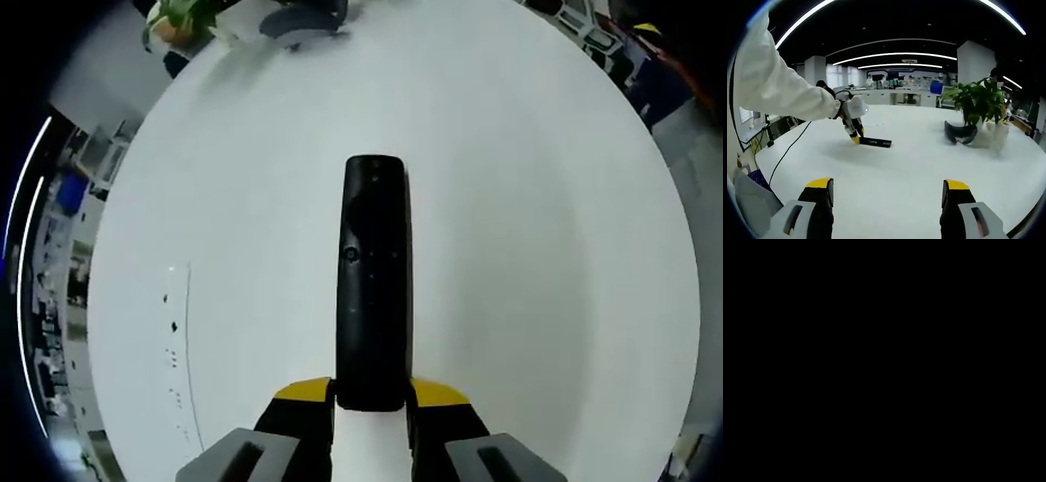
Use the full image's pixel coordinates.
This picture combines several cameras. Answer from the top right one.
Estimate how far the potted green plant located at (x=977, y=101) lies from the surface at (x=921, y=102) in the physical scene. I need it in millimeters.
It's about 2253 millimeters.
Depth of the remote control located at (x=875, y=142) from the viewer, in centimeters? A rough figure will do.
Its depth is about 44 centimeters.
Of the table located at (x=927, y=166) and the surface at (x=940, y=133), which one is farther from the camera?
It's the surface at (x=940, y=133).
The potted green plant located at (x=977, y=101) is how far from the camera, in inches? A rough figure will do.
14 inches from the camera.
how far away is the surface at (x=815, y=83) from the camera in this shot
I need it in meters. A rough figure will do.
Somewhere near 2.95 meters.
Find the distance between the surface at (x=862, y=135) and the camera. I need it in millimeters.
465 millimeters or so.
